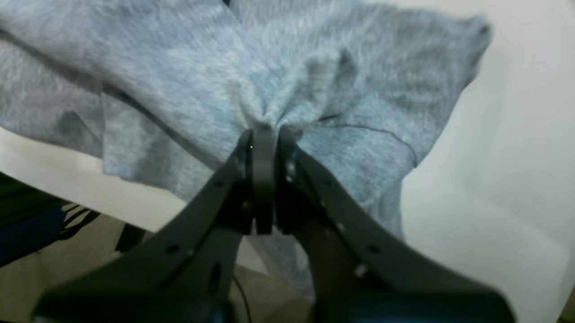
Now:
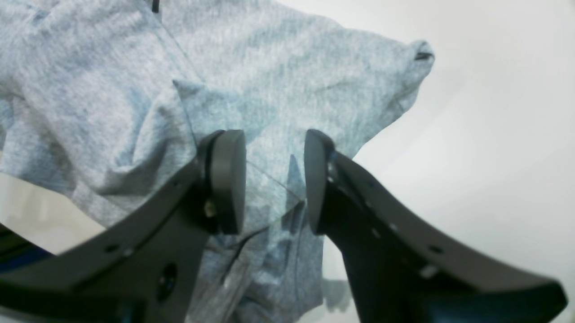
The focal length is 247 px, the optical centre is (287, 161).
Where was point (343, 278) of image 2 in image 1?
hidden
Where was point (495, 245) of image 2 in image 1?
[472, 173]
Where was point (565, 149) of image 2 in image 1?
[535, 85]
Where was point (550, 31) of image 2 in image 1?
out of view
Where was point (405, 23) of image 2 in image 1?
out of view
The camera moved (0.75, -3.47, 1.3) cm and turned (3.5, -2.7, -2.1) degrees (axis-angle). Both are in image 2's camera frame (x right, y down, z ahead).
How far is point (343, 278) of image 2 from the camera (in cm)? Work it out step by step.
Same point in image 1: hidden, so can't triangulate
Depth ~ 17.7 cm
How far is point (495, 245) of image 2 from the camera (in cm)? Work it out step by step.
Same point in image 1: (472, 173)
Lens distortion: small
Without the rotation = (472, 173) rotated by (-3.5, 2.7, 2.1) degrees = (491, 196)
Parallax in y = 196 - 245 = -49 px
Pixels from centre = 196 - 161 = 35 px
Depth = (focal length * move down - pixels from centre * move ahead) / parallax = (247 * (-3.47) - 35 * 1.3) / (-49) = (-857.09 - 45.5) / (-49) = -902.59 / (-49) = 18.4 cm
